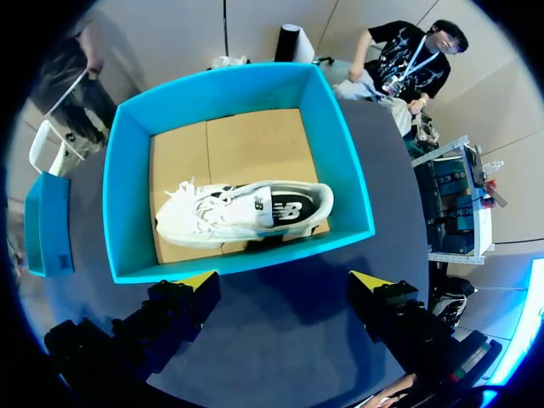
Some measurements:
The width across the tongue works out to 40 mm.
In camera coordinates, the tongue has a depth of 227 mm.
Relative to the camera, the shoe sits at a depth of 234 mm.
